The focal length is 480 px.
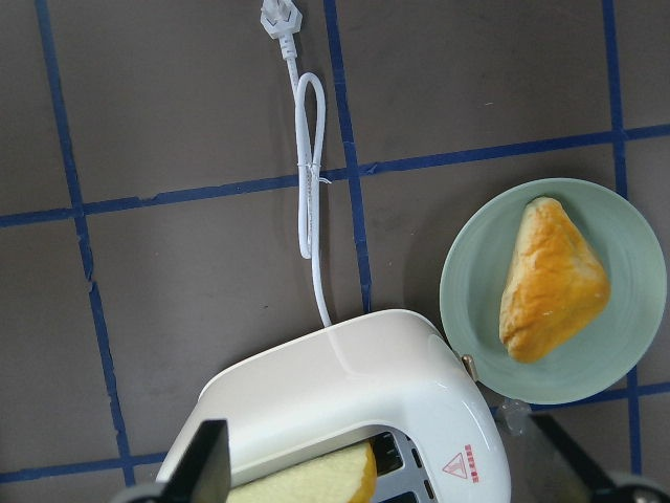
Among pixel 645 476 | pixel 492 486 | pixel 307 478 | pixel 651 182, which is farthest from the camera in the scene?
pixel 645 476

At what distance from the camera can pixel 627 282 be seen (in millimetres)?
437

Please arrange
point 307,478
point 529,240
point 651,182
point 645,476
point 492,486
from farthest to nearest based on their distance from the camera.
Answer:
point 645,476 > point 651,182 > point 529,240 > point 492,486 > point 307,478

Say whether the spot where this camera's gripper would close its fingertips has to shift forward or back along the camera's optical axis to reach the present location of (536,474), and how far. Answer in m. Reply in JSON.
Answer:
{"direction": "back", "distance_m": 0.023}

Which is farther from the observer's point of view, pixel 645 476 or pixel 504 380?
pixel 645 476

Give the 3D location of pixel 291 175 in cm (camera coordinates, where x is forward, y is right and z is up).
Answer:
(42.8, -4.4, 6.4)

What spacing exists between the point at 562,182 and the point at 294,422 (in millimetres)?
295

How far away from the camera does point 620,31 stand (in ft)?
1.368

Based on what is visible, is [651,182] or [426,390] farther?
[651,182]

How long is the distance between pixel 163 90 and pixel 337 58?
0.500ft

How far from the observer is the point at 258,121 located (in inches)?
16.60

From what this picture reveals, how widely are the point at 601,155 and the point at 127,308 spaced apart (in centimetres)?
44.9

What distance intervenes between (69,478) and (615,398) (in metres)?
0.526

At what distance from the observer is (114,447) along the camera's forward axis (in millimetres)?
457

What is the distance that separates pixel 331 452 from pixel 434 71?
31.6 centimetres

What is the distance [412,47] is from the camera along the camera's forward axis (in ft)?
1.365

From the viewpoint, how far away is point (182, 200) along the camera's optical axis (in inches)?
16.90

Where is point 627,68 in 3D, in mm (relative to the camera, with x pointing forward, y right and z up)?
(421, 250, 157)

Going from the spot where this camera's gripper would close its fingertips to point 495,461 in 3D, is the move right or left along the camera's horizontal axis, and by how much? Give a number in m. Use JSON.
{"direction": "right", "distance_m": 0.082}

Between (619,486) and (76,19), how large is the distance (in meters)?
0.484

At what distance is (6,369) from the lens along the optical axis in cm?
44.8

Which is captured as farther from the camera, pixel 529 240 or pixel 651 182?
pixel 651 182

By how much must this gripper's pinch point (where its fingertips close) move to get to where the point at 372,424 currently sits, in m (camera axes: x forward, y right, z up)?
(0.127, 0.007, -0.045)

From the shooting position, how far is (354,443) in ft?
0.977

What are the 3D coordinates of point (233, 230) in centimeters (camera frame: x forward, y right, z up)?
(43.3, -9.6, 1.6)

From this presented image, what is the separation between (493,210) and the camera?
418 millimetres

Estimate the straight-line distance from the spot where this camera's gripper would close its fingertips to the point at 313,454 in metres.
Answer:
0.144
